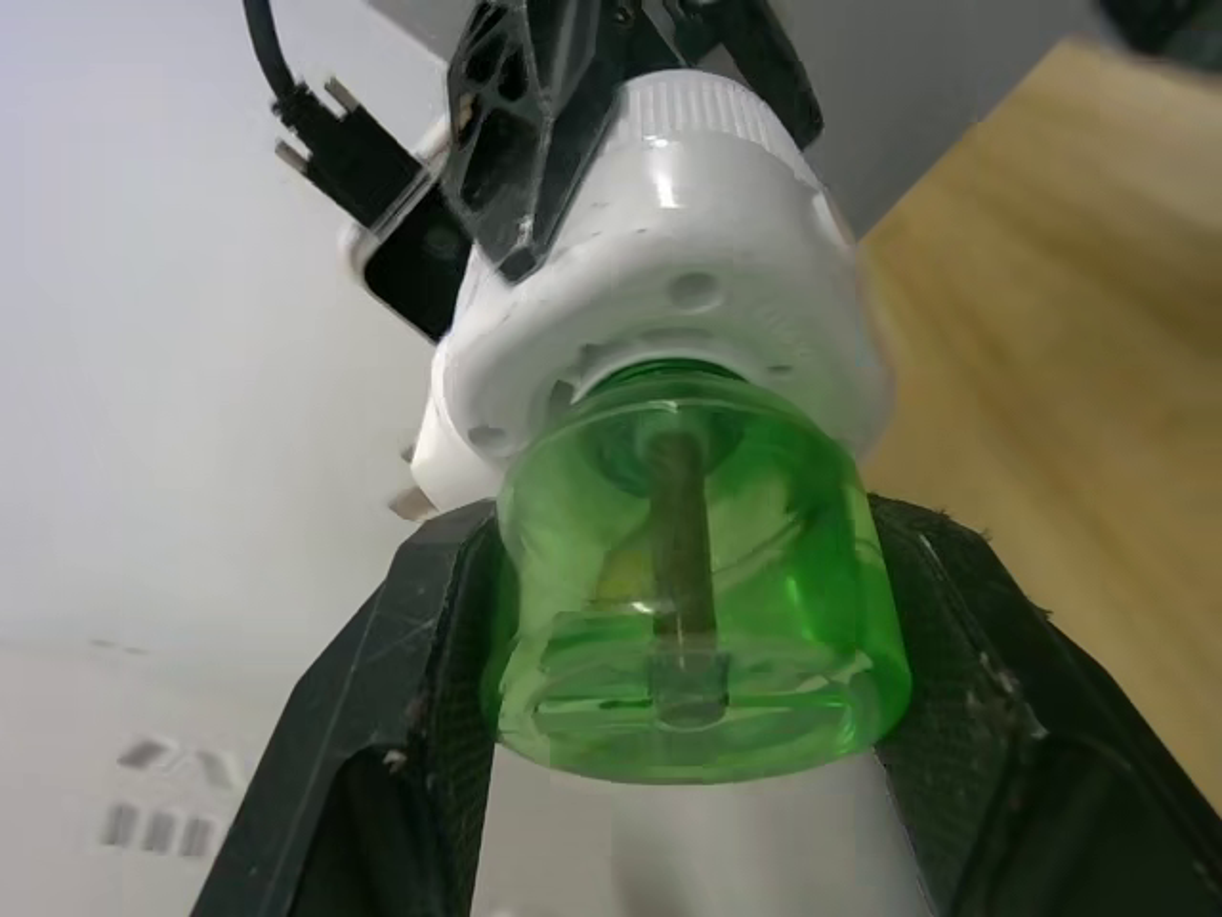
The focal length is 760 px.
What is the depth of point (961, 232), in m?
0.442
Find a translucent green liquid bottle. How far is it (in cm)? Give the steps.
Position in the image: (697, 631)
Edges: (506, 572), (884, 572)
Apparent span = 884 - 506 = 378 px
Physical span ≈ 3.7 cm
Distance = focal length · physical span / apparent span = 760 · 3.7 / 378 = 7.4 cm
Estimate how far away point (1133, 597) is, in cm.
27.3
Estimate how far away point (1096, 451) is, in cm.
30.8
